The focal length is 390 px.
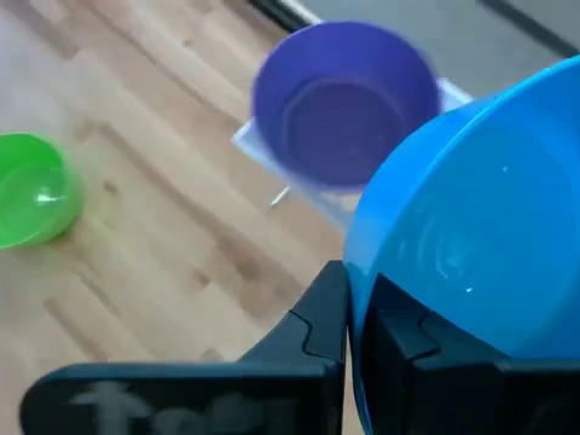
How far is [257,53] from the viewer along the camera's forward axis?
1.572 ft

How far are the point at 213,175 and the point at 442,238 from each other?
1.127 ft

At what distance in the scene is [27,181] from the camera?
17.62 inches

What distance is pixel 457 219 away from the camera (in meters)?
0.128

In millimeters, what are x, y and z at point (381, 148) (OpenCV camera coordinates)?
(66, -50, 278)

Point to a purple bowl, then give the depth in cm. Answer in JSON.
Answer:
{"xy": [344, 103], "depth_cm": 28.7}

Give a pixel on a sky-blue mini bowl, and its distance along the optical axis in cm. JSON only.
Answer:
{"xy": [538, 206], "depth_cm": 13.1}

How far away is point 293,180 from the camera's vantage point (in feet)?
0.861

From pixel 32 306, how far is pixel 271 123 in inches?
12.88

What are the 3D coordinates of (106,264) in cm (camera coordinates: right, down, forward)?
(-18.8, 4.8, 42.2)

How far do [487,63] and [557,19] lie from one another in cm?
36.5

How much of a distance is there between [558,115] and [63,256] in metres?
0.451

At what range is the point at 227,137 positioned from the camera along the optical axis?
0.452 m

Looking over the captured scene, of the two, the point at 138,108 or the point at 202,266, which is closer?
the point at 202,266

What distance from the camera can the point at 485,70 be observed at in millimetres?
1377

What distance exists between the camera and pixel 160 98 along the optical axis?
0.471 m

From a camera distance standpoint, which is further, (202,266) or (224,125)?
(224,125)

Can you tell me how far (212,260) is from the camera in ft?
1.364

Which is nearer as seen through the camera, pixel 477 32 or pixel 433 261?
pixel 433 261
